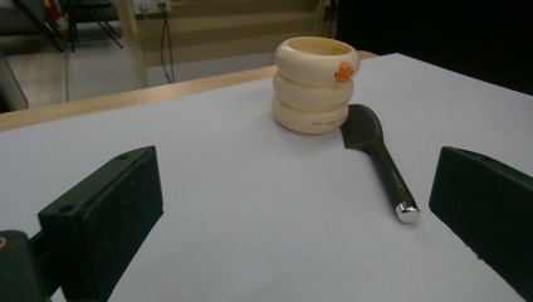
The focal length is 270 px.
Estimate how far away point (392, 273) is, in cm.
19.8
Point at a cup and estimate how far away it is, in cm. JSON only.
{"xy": [314, 84], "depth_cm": 30.3}
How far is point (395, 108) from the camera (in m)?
0.414
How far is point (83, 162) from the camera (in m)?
0.280
